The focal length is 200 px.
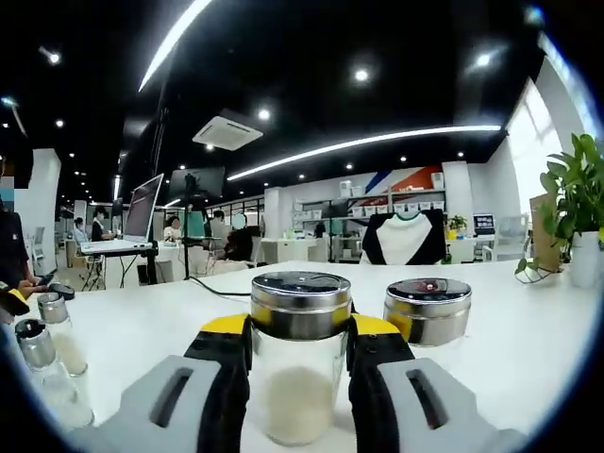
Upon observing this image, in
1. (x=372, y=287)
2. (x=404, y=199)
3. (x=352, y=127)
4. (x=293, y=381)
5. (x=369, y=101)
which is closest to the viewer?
(x=293, y=381)

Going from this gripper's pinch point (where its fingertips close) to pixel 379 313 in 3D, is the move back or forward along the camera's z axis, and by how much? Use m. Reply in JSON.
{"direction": "forward", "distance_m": 0.197}

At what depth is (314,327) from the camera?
0.084m

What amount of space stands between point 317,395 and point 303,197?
18.693ft

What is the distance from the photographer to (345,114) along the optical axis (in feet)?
9.890

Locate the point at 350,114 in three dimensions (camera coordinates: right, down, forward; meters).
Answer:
(0.881, -1.944, 3.001)

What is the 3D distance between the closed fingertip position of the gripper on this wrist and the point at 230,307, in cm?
32.1

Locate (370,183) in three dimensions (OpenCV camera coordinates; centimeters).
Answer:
(193.0, -117.3, 514.2)

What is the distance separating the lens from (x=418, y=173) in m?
4.314

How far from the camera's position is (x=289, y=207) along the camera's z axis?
18.633ft

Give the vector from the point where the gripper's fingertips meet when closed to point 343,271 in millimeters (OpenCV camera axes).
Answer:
(162, 122, 630)

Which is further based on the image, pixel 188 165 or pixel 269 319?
pixel 188 165

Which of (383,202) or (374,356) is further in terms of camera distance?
(383,202)

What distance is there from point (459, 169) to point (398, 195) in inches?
70.32

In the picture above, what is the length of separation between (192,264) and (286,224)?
12.353ft

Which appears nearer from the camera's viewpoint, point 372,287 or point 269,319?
point 269,319

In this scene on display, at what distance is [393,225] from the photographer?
3.190ft

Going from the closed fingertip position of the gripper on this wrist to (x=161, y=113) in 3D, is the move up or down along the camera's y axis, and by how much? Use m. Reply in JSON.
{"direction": "up", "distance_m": 0.406}

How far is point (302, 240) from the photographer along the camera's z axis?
3.612 meters

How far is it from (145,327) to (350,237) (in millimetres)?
4902

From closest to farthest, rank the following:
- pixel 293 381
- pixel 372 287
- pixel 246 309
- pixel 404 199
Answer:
pixel 293 381, pixel 246 309, pixel 372 287, pixel 404 199

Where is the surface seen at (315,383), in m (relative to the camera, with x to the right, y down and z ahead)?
(0.009, 0.088, 0.085)

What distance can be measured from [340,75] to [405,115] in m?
1.582

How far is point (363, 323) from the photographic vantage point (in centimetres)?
9.3

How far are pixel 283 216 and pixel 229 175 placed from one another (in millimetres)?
1921

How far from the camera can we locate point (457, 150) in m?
3.452

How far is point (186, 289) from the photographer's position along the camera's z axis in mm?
477
